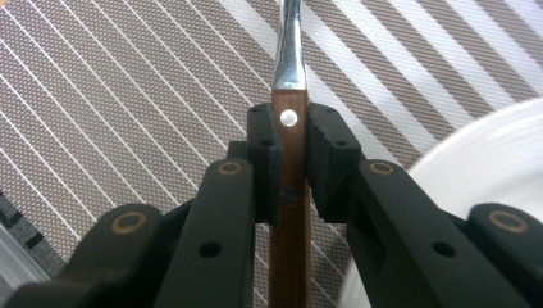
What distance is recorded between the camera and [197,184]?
0.138m

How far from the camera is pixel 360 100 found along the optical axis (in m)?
0.142

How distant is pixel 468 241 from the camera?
0.055m

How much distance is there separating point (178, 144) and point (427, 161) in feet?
0.366

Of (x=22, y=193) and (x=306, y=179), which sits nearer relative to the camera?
(x=306, y=179)

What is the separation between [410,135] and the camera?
0.462ft

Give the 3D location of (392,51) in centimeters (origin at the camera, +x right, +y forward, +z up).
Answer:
(6.4, 14.4, 5.3)

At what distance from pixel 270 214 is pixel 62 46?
143mm

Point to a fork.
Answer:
[288,193]

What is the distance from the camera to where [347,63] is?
14.3cm

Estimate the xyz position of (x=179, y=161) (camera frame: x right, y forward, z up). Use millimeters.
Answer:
(-45, 139, -4)

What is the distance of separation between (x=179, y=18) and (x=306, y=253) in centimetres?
13.0

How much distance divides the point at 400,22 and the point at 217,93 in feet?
0.338

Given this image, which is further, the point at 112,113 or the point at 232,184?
the point at 112,113

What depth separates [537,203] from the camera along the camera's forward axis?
0.131m

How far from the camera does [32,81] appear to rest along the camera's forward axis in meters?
0.141

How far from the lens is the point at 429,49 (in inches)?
5.68

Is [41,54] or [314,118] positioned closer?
[314,118]
